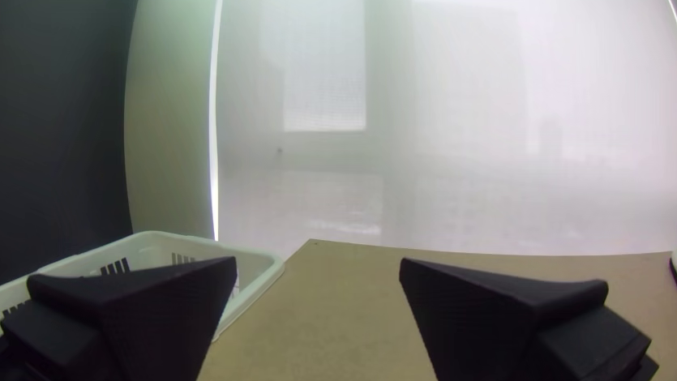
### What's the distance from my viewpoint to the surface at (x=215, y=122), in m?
0.774 metres

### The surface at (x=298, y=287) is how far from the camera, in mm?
350 millimetres

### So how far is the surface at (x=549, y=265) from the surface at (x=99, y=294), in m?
0.575 metres

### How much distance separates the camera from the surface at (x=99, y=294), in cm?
3.9 centimetres

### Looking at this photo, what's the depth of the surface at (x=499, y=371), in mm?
49 millimetres

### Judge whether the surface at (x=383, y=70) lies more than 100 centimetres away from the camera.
No

